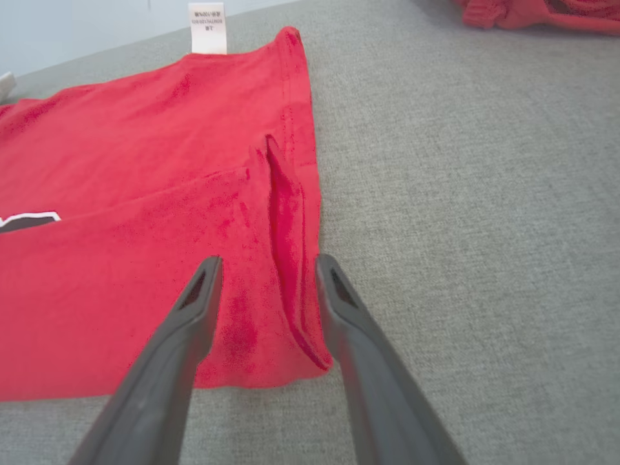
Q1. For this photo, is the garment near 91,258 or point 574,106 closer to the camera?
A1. It's the garment near 91,258.

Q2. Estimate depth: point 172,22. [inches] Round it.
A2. The camera is 20 in from point 172,22.

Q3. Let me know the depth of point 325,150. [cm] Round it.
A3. About 18 cm.

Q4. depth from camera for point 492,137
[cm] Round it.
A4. Roughly 18 cm.

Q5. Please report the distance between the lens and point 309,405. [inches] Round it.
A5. It's roughly 4 in from the lens.

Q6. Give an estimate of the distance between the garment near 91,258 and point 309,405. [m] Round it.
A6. Somewhere around 0.13 m.

